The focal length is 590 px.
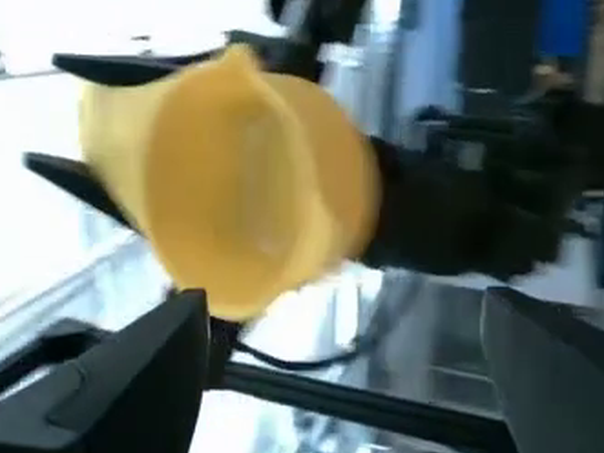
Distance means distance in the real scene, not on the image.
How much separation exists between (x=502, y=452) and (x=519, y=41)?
4109 millimetres

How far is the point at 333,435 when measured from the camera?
4.502 m

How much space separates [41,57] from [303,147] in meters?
2.681

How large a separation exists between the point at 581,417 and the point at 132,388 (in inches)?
2.22

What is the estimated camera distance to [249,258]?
18.6 centimetres

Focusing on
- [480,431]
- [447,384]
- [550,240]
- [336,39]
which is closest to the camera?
[336,39]

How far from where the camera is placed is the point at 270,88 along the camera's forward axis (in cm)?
16.2

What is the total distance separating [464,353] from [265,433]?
199.1 centimetres

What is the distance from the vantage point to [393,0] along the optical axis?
4.839m

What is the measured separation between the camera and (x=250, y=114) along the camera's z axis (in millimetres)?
176

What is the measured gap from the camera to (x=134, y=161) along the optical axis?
0.177 m

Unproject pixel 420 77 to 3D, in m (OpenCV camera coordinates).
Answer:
(0.979, -1.236, 4.889)

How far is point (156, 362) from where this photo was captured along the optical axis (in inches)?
3.00

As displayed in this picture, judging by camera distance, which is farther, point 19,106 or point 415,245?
point 19,106

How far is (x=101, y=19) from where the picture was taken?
2.783 m

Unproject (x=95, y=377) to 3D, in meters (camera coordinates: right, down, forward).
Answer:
(-0.025, 0.018, 0.070)

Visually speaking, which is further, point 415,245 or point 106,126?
point 415,245

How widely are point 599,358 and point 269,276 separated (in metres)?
0.115

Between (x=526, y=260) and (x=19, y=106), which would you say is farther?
(x=19, y=106)

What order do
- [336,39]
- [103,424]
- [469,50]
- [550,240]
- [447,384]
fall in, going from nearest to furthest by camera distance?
[103,424], [336,39], [550,240], [469,50], [447,384]

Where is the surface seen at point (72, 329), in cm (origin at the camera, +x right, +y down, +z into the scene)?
(-33.2, 14.8, 84.3)

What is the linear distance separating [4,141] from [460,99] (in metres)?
3.472

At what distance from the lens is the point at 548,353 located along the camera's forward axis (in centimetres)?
8.4
